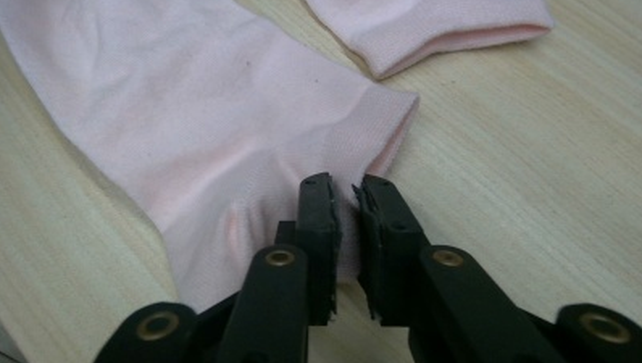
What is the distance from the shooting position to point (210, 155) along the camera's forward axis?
9.9 cm

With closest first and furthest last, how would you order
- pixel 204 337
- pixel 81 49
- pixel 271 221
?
pixel 204 337
pixel 271 221
pixel 81 49

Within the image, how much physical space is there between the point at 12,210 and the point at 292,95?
0.11m

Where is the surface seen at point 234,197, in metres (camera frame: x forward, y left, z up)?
(0.091, 0.023, -0.004)

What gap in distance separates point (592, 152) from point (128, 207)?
0.525ft

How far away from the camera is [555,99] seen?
127mm

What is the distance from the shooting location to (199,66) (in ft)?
0.35

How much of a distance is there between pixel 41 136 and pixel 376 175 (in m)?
0.12

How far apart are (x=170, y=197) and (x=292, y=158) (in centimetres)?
3.6

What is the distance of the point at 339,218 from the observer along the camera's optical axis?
0.09 m

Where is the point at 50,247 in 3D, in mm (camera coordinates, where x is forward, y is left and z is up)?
(115, 91, -22)

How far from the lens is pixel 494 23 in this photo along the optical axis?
4.98 inches

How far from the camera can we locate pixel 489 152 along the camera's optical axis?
122mm

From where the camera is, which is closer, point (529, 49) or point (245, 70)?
point (245, 70)

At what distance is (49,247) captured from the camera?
0.12 meters

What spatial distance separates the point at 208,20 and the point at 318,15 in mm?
43

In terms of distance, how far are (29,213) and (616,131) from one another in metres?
0.21

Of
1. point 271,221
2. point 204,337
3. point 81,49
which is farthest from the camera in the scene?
point 81,49

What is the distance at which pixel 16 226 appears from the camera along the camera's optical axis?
11.7cm

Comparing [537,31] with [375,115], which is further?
[537,31]

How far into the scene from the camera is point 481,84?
0.13 metres

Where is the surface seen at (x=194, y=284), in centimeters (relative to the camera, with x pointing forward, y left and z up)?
(8.9, 3.2, -2.6)

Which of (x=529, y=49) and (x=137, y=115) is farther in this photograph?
(x=529, y=49)
